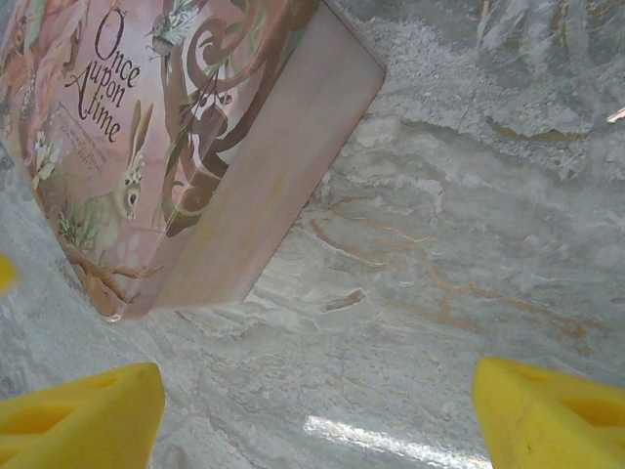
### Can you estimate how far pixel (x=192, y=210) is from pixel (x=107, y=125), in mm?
approximately 61 millimetres

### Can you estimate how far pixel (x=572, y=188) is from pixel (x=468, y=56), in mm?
approximately 79 millimetres

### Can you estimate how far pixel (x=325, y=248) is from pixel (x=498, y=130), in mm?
approximately 103 millimetres

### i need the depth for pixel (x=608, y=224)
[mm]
approximately 144 millimetres

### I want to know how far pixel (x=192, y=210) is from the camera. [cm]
approximately 15 centimetres

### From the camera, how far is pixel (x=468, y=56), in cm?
approximately 18 centimetres

